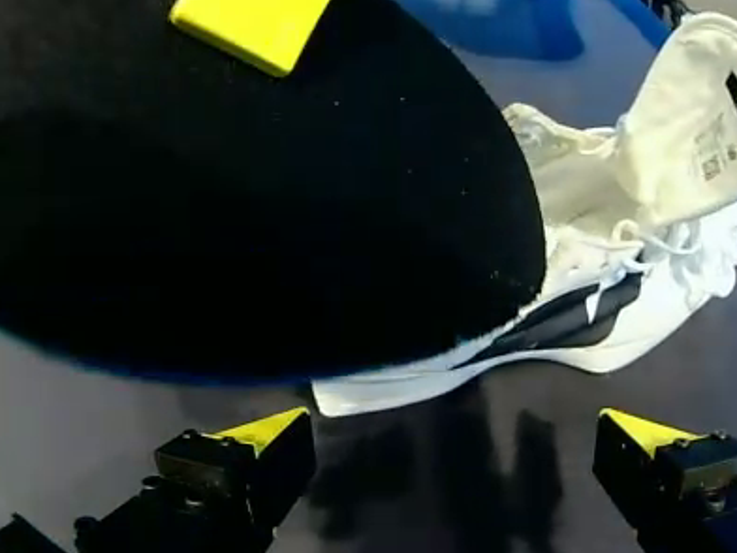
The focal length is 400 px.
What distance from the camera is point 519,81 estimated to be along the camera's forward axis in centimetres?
29.7

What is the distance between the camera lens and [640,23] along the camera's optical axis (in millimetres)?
334

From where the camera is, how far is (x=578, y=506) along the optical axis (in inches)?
6.56

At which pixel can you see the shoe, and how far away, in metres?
(668, 190), 0.127 metres

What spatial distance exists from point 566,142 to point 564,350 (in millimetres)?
102

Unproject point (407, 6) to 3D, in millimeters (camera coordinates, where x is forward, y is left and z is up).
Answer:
(369, -27, 299)

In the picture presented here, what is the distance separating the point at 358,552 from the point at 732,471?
0.18 meters

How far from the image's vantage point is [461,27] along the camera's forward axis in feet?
1.12

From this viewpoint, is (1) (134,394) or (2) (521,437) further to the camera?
(1) (134,394)

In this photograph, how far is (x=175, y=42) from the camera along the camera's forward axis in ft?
0.14

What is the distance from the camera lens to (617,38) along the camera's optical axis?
32.0cm

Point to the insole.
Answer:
(181, 200)

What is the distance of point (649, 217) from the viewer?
120mm

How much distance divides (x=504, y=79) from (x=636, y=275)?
0.23 m

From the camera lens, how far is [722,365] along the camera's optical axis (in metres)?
0.18

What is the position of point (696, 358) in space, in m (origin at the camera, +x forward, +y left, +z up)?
(0.184, -0.203, -0.055)

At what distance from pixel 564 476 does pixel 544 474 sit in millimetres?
12

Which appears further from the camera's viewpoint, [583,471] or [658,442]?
[583,471]
